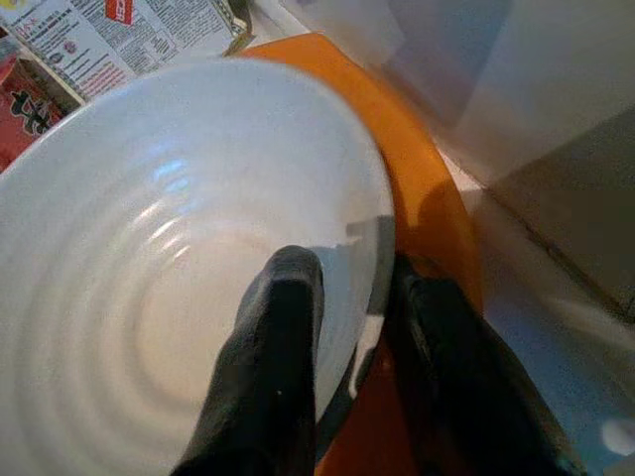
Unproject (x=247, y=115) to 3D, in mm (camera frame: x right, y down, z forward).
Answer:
(-26, -44, 150)

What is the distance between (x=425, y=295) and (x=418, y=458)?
27 millimetres

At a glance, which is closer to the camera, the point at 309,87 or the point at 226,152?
the point at 309,87

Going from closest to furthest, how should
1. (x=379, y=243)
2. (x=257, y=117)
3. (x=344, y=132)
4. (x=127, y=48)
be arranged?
1. (x=379, y=243)
2. (x=344, y=132)
3. (x=257, y=117)
4. (x=127, y=48)

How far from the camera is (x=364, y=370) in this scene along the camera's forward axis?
7.5cm

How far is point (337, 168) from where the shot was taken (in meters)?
0.121

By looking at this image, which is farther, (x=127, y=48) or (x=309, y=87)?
(x=127, y=48)

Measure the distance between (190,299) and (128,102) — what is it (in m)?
0.082

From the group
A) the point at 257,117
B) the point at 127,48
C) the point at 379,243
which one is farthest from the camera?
the point at 127,48

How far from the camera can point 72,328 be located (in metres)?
0.153

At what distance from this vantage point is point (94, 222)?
0.540 ft

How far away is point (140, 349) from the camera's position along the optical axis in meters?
0.154

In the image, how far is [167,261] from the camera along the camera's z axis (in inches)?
6.62

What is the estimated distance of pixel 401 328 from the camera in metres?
0.074

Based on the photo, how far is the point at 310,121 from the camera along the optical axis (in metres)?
0.130

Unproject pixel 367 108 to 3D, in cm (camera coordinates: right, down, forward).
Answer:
(1.7, -4.1, 13.3)

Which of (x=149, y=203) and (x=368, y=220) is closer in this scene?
(x=368, y=220)

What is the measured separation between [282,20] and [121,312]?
222 millimetres

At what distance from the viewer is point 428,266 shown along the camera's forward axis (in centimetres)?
8.2

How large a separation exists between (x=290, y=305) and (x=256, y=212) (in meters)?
0.091

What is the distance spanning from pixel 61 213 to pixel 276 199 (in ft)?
0.285

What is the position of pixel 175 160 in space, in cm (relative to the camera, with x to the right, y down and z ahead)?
(-5.8, -3.0, 16.4)

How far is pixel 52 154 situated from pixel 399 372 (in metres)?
0.155
